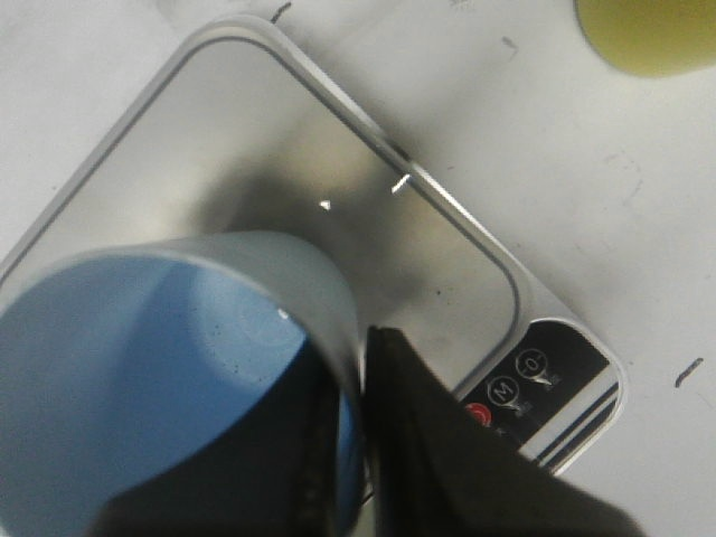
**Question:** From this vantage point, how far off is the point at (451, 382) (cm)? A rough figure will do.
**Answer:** Approximately 18 centimetres.

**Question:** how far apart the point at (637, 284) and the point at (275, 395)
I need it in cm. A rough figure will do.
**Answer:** approx 17 centimetres

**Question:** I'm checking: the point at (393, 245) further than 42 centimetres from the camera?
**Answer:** No

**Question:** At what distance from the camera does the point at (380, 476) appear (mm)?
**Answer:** The point at (380, 476) sits about 94 millimetres away.

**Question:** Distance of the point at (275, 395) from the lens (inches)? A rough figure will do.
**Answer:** About 4 inches.

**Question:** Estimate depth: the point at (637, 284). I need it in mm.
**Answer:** Looks like 214 millimetres.

